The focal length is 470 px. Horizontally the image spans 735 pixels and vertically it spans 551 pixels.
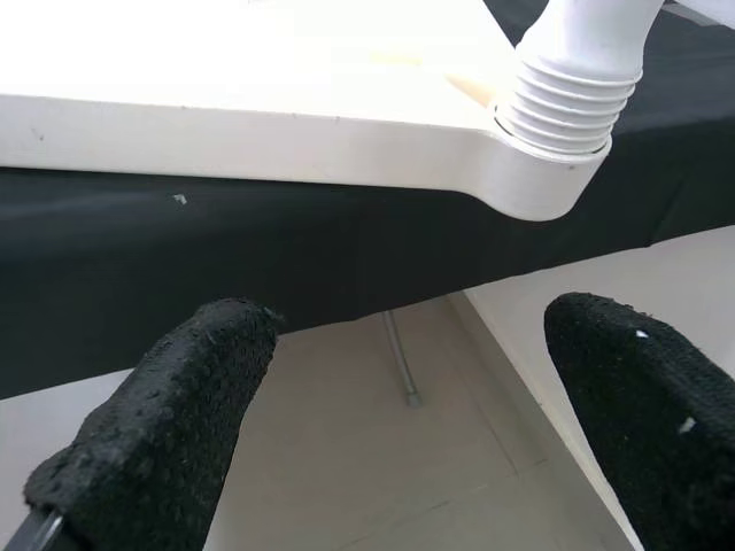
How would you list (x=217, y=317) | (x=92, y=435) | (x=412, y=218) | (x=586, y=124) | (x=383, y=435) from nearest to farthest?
1. (x=92, y=435)
2. (x=217, y=317)
3. (x=586, y=124)
4. (x=412, y=218)
5. (x=383, y=435)

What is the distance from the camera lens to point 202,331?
0.248ft

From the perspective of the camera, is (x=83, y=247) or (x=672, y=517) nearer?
(x=672, y=517)

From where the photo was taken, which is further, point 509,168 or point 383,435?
point 383,435

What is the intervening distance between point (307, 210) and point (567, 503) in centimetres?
82.9

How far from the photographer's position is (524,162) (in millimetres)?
206

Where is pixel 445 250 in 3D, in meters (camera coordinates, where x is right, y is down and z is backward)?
(0.044, -0.017, -0.274)

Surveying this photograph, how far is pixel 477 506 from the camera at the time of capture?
0.814m

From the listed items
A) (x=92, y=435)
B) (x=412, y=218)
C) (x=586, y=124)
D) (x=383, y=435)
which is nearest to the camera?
(x=92, y=435)

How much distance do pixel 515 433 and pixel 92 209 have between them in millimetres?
834

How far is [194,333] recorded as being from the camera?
75 millimetres

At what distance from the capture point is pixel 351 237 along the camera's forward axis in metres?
0.243

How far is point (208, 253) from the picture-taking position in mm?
219

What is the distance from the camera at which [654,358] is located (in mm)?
70

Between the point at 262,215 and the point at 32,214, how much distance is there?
0.094 meters

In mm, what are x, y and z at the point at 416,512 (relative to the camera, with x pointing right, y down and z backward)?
(80, 399, -802)

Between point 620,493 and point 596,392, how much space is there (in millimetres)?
16

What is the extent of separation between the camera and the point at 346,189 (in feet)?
0.753

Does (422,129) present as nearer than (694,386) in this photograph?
No

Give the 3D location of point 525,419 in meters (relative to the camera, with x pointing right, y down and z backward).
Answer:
(0.294, 0.263, -0.881)

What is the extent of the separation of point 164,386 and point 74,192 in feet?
0.600

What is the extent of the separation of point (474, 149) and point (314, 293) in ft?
0.374

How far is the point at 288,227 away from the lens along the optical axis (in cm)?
22.7
